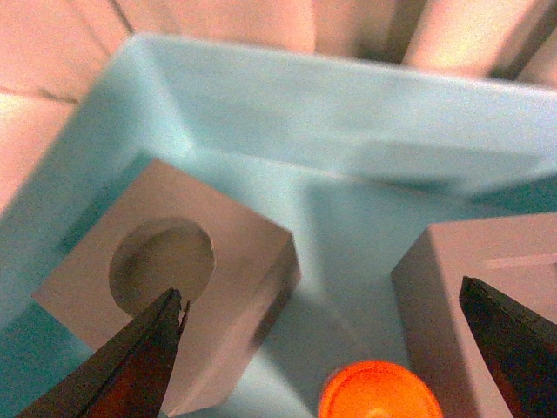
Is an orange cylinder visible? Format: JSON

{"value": true}

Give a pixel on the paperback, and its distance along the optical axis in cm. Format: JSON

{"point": null, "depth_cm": null}

